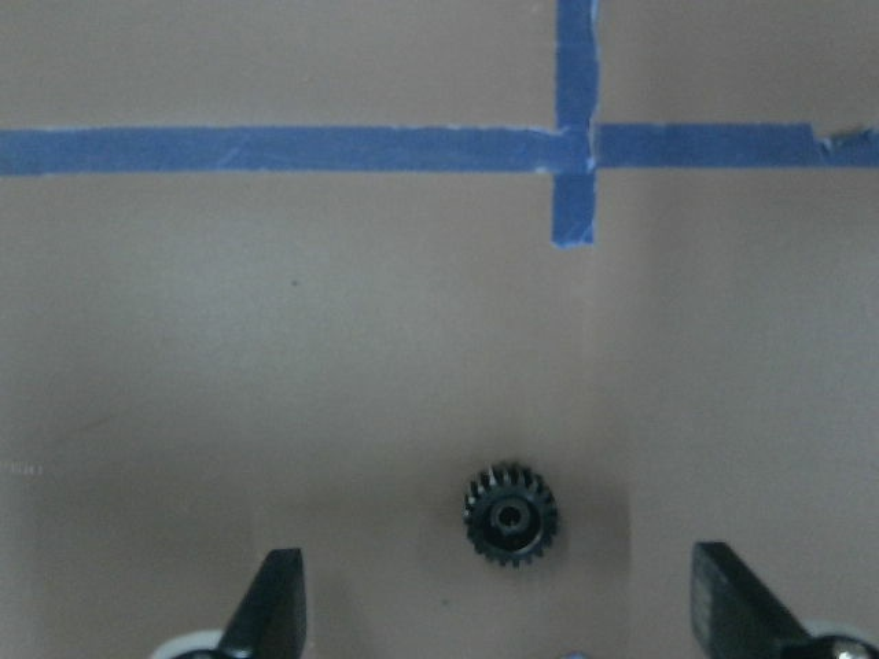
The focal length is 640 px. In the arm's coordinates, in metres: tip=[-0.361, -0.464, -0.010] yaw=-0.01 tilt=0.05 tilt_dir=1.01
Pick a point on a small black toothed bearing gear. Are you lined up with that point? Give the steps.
Small black toothed bearing gear: at (511, 514)
Going straight down, the gripper lands at: (492, 560)
Gap right in the picture ~ 0.004 m
Gap up in the picture ~ 0.015 m
Picture right, in the arm's axes = (cos(yaw), sin(yaw)) = (cos(-0.01), sin(-0.01)) = (1.000, -0.010)
Picture up, in the arm's axes = (-sin(yaw), cos(yaw)) = (0.010, 1.000)
Move = gap right * picture right + gap up * picture up = 0.004 * (1.000, -0.010) + 0.015 * (0.010, 1.000) = (0.004, 0.015) m
New position = tip + move = (-0.361, -0.464) + (0.004, 0.015) = (-0.357, -0.449) m
Length of the move = sqrt(0.004**2 + 0.015**2) = 0.016 m
Lined up (within 0.02 m)? 0.016 < 0.02, so yes
